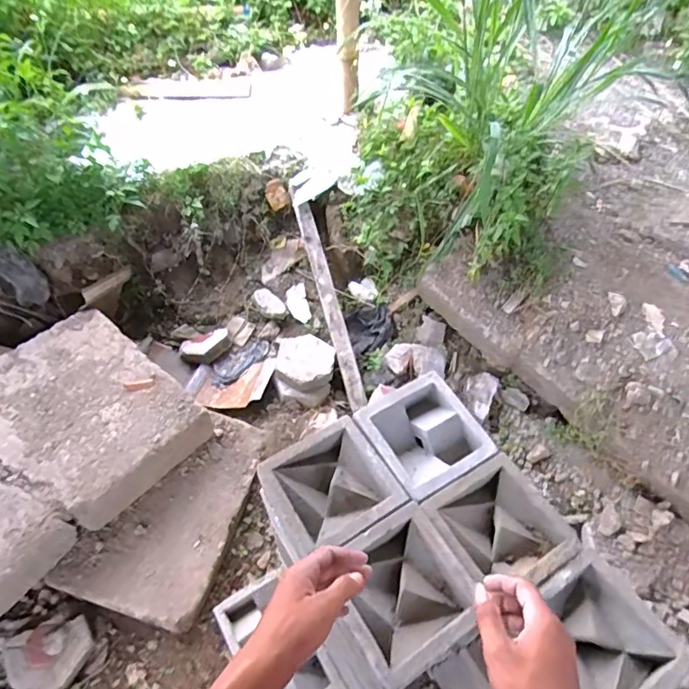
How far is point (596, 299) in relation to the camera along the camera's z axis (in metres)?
1.561

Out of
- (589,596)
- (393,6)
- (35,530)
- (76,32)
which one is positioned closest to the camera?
(589,596)

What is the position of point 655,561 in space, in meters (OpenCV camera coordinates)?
(0.868, 0.604, 1.387)

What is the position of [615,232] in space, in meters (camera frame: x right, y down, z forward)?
(0.949, -0.393, 1.744)

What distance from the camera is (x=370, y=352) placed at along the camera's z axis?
6.053ft

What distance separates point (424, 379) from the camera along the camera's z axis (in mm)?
1008

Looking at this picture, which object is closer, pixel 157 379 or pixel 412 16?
pixel 157 379

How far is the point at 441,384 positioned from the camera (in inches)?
39.55

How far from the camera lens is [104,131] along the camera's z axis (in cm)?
222.8

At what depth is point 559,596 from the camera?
31.82 inches

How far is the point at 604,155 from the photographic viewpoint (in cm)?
209.8

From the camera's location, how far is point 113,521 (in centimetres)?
137.7

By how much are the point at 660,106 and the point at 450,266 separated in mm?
1431

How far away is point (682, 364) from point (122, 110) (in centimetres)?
247.2

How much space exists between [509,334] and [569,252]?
35.5 cm

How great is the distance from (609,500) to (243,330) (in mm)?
1371

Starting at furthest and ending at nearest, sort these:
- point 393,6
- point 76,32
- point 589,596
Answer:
point 393,6 → point 76,32 → point 589,596

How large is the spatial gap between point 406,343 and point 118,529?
110.0 centimetres

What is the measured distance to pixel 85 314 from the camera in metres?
1.610

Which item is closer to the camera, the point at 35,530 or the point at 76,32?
the point at 35,530

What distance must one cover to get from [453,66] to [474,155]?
68.8 centimetres

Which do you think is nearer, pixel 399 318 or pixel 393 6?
pixel 399 318

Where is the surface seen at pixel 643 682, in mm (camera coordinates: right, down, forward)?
(435, 492, 723)
